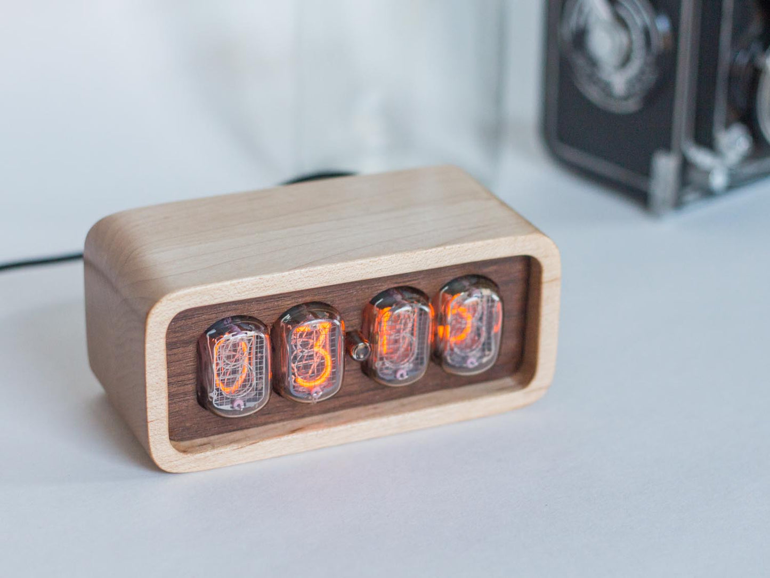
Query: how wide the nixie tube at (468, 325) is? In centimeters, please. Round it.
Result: 2 centimeters
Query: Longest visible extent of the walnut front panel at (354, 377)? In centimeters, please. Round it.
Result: 11 centimeters
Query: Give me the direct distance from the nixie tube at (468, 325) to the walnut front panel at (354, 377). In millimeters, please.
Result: 38 millimeters
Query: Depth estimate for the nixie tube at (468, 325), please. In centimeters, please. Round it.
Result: 55 centimeters
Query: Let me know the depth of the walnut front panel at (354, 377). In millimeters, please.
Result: 543 millimeters
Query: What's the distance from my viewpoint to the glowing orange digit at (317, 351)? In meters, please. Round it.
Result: 0.53 meters
